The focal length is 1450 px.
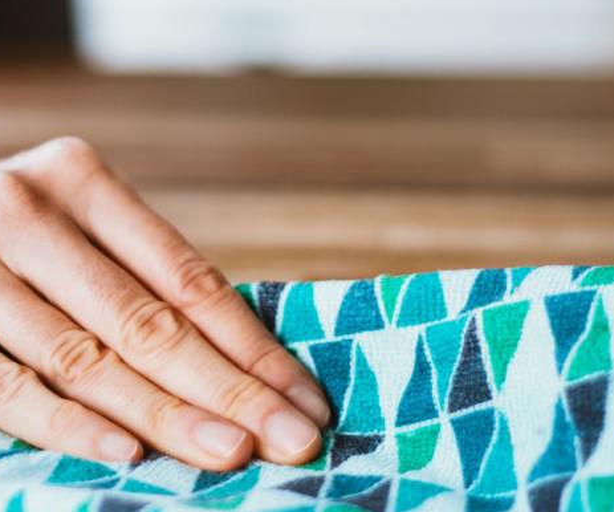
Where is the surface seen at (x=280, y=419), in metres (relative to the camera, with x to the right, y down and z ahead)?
(-0.01, 0.05, 0.44)

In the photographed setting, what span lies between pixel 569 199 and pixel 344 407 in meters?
0.33

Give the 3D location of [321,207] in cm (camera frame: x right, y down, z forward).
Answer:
(1, -2, 73)

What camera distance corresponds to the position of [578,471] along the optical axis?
401 mm

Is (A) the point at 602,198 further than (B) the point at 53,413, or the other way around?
(A) the point at 602,198

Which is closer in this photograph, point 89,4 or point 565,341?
point 565,341

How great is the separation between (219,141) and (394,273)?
0.24 metres

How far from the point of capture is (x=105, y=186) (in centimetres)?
52

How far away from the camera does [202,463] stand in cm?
43

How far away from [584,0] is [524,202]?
76.0 inches

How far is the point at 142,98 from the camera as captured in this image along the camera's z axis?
0.94 metres

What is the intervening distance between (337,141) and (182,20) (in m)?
1.84

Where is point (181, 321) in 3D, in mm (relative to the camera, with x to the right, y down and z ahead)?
(-42, 22, 486)

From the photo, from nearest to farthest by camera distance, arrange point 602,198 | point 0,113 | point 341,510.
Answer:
point 341,510, point 602,198, point 0,113

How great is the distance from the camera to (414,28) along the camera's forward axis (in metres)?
2.60

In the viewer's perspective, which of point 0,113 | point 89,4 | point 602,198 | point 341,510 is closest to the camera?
point 341,510

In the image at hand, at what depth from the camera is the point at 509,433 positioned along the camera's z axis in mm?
423

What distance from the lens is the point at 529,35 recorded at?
2583 mm

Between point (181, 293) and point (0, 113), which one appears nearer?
point (181, 293)

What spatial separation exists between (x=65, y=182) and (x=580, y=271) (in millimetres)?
191

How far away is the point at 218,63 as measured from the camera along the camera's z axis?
100 inches

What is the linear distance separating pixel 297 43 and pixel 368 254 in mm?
2000

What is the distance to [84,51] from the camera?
126 cm
